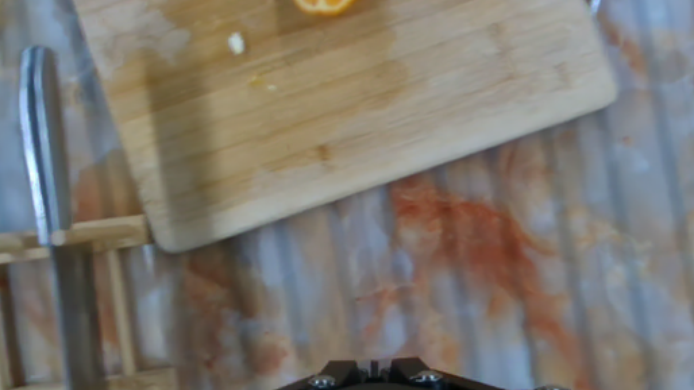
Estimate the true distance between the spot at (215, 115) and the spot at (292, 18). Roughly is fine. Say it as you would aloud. nine centimetres
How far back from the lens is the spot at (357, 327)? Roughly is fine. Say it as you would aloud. forty-four centimetres
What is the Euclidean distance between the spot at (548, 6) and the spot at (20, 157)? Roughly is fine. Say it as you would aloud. thirty-nine centimetres
